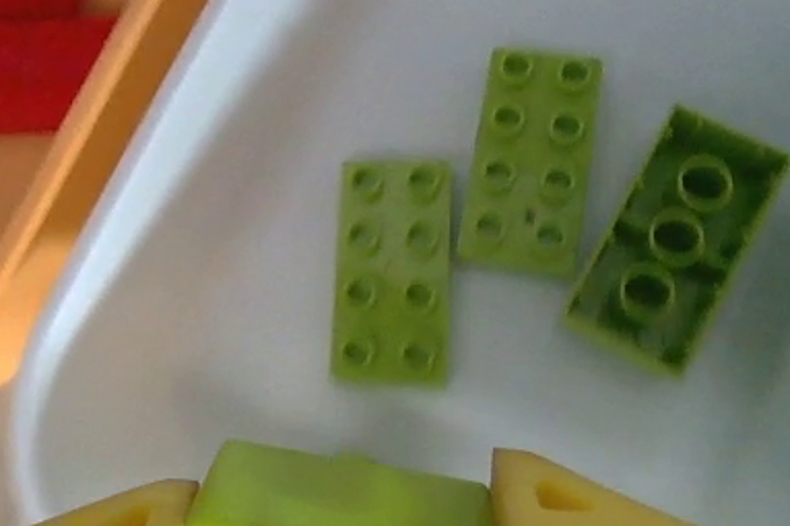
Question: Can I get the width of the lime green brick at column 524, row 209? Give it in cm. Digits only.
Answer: 3.1

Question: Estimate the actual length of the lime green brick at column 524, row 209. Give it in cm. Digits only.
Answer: 6.2

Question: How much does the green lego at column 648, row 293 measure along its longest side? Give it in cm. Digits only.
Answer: 6.3

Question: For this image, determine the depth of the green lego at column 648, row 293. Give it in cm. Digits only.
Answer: 20.1

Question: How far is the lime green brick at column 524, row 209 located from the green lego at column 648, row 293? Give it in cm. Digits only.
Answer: 3.9

